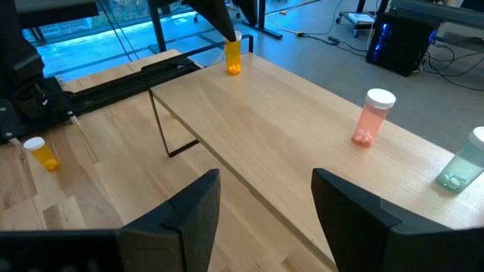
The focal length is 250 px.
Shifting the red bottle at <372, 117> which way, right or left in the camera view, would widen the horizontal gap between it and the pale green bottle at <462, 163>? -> Left.
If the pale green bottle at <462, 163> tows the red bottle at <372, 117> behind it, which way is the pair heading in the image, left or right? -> Right.
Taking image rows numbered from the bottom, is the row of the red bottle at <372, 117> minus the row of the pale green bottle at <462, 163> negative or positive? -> Positive.
